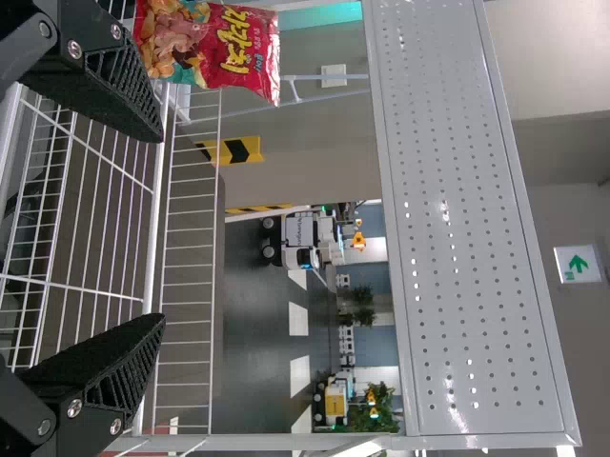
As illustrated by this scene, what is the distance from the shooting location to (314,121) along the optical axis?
176.1cm

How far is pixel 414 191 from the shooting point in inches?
20.65

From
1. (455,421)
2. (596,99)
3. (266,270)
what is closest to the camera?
(455,421)

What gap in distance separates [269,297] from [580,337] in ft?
12.26

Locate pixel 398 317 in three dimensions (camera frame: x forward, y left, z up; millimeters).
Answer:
(477, -114, -116)

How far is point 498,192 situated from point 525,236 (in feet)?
0.22

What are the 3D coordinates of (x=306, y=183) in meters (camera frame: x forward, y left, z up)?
(2.123, 0.016, 0.243)

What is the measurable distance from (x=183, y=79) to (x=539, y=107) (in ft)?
5.21

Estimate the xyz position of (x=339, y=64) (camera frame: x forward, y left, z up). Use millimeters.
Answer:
(1815, -148, 789)

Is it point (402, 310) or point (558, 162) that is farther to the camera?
point (558, 162)

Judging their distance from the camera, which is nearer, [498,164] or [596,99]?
[498,164]

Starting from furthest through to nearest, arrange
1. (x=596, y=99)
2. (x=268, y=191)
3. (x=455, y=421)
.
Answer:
(x=268, y=191) → (x=596, y=99) → (x=455, y=421)

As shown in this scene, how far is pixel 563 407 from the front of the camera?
430 mm

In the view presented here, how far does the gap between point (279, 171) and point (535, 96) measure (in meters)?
1.22

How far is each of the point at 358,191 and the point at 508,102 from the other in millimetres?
921

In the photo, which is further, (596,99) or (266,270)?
(266,270)

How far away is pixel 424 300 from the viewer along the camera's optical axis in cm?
48.1

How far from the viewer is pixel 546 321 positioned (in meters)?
0.46

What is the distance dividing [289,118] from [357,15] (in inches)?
25.86

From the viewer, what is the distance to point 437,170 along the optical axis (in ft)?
1.74

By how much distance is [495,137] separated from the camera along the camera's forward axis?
0.54 metres

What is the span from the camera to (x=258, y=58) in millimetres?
584

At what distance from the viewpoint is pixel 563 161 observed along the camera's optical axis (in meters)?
1.95
